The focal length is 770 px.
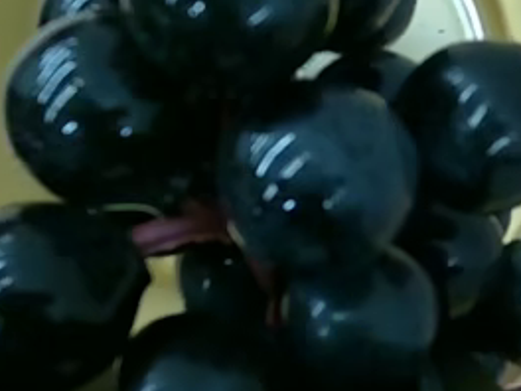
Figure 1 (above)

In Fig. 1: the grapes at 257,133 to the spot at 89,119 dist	2 centimeters
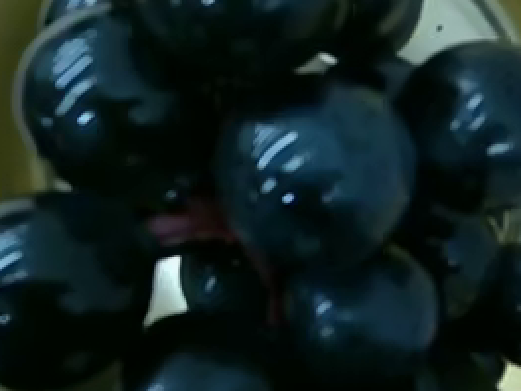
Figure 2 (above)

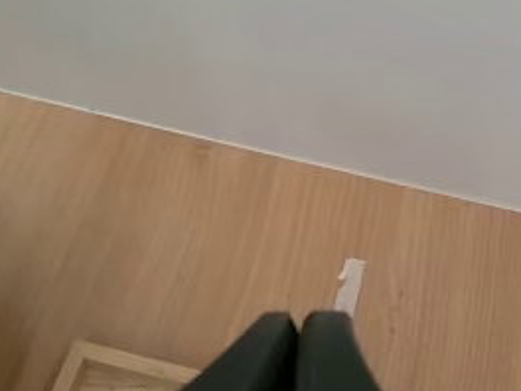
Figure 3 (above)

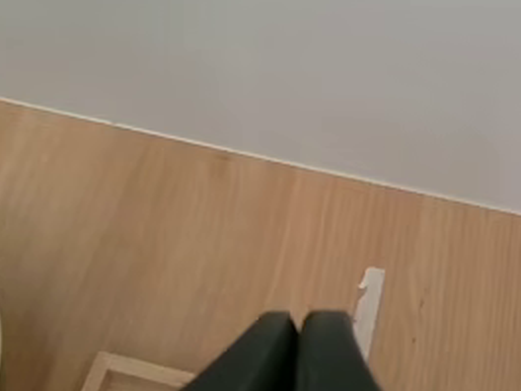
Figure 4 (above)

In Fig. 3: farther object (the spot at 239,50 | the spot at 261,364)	The spot at 239,50
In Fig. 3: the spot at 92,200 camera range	48 centimeters
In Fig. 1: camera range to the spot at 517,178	9 centimeters
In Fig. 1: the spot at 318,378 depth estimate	9 centimeters
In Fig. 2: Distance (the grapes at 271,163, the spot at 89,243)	2 centimeters
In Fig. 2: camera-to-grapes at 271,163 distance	8 centimeters
